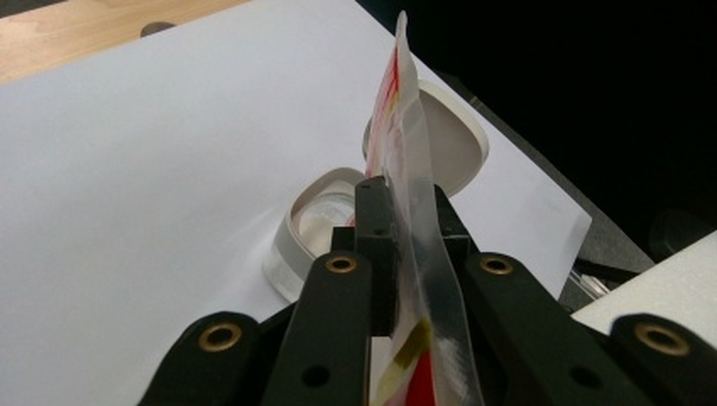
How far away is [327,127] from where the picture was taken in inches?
15.62

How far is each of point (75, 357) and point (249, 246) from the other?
13.4cm

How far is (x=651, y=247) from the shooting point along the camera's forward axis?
40.1 centimetres

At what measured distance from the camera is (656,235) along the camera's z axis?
1.310 feet

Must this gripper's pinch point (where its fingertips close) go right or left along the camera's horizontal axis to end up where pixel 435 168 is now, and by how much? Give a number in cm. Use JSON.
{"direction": "right", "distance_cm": 3.8}

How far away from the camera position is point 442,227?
3.45 inches

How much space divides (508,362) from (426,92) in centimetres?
17.6

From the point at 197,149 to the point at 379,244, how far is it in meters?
0.296

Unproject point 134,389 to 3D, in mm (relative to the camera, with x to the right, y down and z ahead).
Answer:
(-146, 123, 238)

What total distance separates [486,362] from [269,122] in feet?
1.133

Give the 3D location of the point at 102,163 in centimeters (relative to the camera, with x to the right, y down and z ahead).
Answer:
(-20.8, -3.2, 29.6)

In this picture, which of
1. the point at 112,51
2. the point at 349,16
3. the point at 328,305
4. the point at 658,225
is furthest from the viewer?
the point at 349,16

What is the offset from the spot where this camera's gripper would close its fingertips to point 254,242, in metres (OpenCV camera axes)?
(-0.098, 0.028, 0.199)

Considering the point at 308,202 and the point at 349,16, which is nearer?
the point at 308,202

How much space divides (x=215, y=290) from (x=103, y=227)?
0.096m

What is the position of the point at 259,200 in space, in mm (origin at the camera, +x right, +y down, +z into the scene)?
(-88, -2, 331)

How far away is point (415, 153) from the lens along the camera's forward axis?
0.305ft

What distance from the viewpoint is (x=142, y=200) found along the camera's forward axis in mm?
294

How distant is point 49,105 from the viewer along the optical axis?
0.303 metres

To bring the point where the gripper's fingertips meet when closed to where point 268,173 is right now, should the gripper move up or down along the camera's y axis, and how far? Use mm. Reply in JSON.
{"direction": "up", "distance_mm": 34}

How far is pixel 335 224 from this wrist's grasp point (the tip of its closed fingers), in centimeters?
14.2

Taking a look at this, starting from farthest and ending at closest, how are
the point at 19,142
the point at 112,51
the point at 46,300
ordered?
the point at 112,51, the point at 19,142, the point at 46,300

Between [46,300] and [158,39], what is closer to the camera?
[46,300]

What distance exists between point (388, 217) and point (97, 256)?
264 millimetres

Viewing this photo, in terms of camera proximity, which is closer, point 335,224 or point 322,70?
point 335,224

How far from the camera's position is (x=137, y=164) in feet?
1.005

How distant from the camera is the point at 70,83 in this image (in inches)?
12.54
